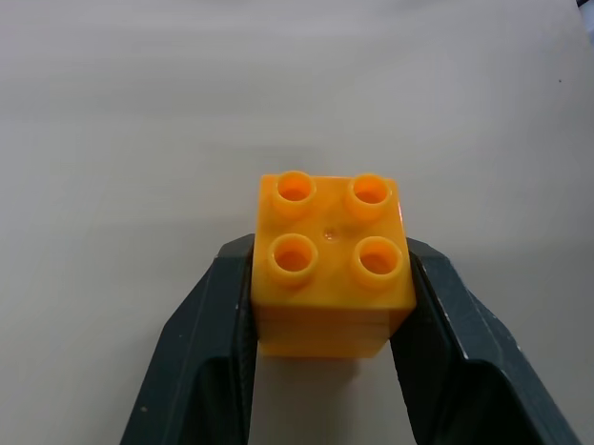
Camera-to-yellow block seen at 330,264 range, in millimeters? Just the number.

74

What distance is the spot at pixel 409,260 from the camera at, in millimeters? Just the number.

76

Give me the depth of the spot at pixel 343,337. In millimeters, please. Just the number.

86

So how far away from us is the spot at pixel 402,357 in this picture, in millimeters? Just the number.

80

Need depth of the spot at pixel 447,402 from the camera. In millimeters, please. Just the number.

64

What's the distance from my viewpoint to the spot at pixel 218,268, in millimeters? Just the number.

74

